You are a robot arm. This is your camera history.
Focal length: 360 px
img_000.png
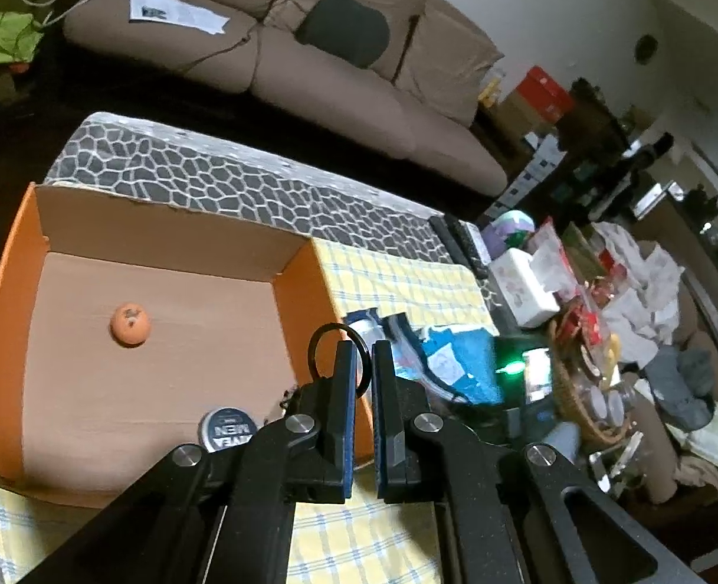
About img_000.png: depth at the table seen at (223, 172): 50 cm
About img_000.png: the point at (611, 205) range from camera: 264 cm
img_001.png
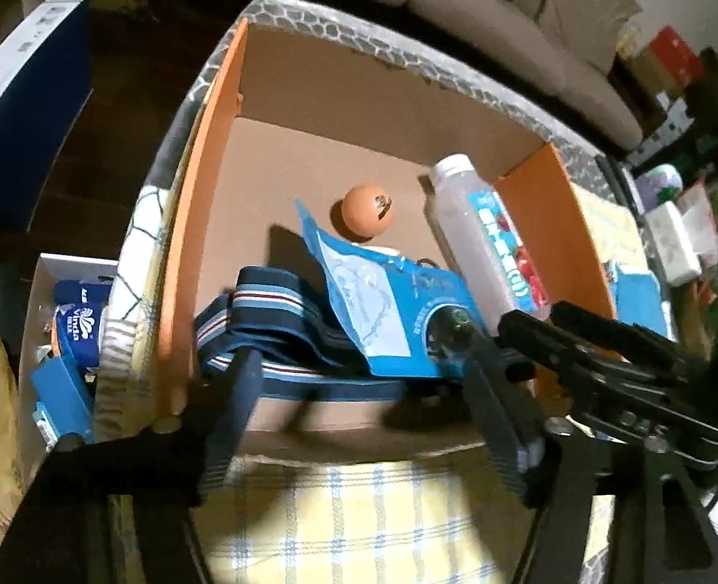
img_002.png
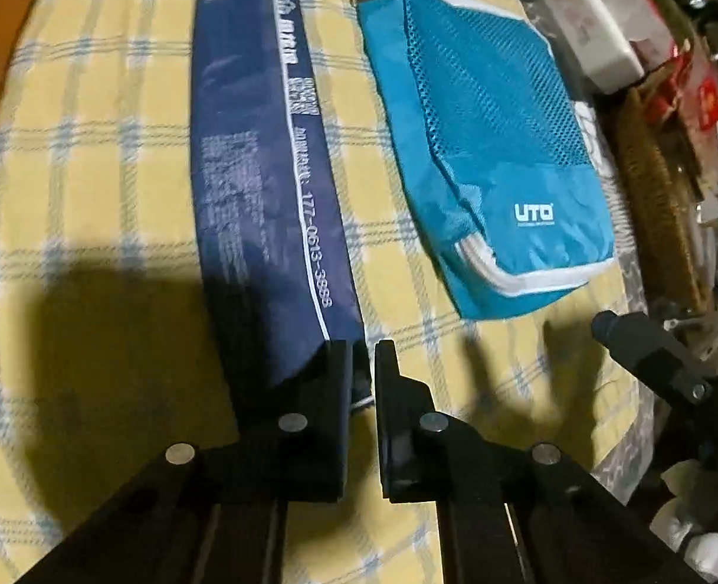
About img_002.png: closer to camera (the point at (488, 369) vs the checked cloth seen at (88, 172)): the checked cloth seen at (88, 172)
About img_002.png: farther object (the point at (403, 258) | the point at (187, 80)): the point at (403, 258)
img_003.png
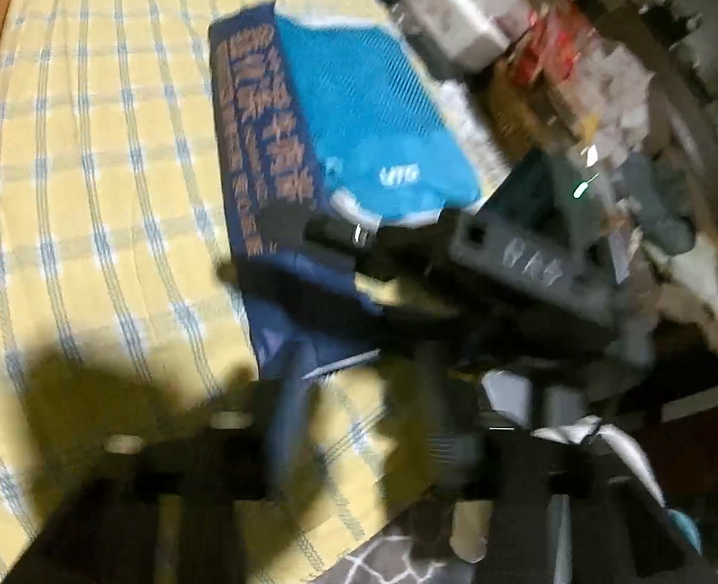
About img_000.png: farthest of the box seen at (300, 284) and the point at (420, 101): the point at (420, 101)
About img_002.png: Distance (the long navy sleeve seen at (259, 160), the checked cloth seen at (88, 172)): 6 cm
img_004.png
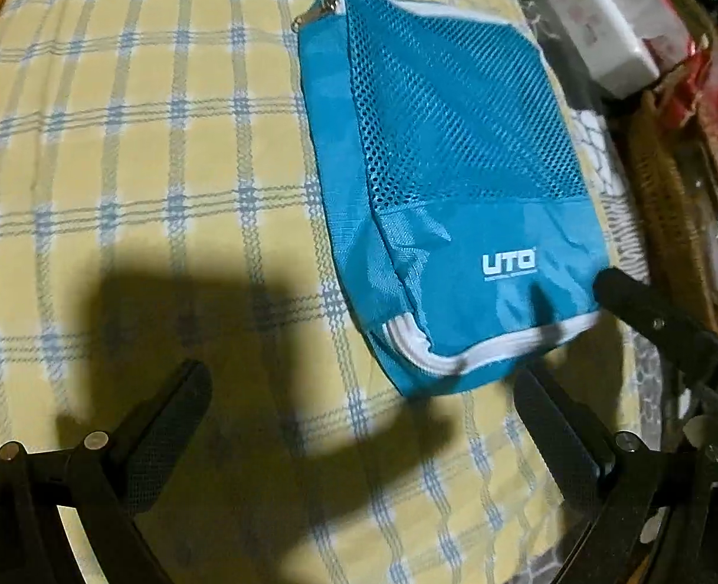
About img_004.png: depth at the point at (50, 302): 10 cm
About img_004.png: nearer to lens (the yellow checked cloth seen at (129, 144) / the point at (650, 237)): the yellow checked cloth seen at (129, 144)
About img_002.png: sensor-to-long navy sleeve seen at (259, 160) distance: 12 cm
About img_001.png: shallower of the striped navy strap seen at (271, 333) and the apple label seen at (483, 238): the striped navy strap
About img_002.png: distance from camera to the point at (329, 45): 16 cm
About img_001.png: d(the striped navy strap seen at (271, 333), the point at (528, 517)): 27 cm
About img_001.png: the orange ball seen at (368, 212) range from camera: 24 cm
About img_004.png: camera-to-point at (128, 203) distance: 12 cm
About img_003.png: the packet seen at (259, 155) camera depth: 18 cm
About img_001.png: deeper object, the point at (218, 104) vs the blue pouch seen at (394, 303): the blue pouch seen at (394, 303)
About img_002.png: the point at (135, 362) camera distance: 10 cm
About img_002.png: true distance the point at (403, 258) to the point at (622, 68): 44 cm
